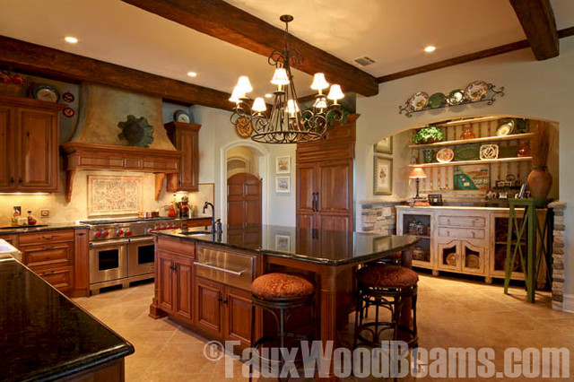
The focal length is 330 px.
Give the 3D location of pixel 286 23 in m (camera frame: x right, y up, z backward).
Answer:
(0.00, 1.64, -3.29)

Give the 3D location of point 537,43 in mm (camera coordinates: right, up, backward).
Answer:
(2502, 1472, -3336)

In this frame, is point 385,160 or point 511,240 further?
point 385,160

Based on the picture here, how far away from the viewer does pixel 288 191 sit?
263 inches

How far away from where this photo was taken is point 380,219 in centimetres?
552

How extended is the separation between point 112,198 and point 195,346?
10.8 ft

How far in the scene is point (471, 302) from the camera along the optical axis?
3.98 m

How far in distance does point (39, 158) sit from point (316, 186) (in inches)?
159

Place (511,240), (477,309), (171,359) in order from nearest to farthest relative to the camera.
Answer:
(171,359)
(477,309)
(511,240)

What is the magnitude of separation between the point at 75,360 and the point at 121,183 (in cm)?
508

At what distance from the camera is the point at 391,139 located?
5848 mm

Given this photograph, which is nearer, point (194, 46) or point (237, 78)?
point (194, 46)

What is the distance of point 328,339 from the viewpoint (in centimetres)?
213

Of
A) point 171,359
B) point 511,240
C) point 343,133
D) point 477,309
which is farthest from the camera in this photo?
point 343,133

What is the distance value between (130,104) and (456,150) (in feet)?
17.4

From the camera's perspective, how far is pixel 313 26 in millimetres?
3375

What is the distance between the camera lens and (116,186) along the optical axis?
5.25m

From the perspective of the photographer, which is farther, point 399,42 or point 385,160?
point 385,160

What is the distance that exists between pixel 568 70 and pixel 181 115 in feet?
17.9

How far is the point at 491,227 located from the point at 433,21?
297 centimetres

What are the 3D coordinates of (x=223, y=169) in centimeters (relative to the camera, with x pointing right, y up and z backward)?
(-115, 40, -610)

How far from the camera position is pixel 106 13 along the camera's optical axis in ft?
10.3

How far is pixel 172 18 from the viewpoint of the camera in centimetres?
282
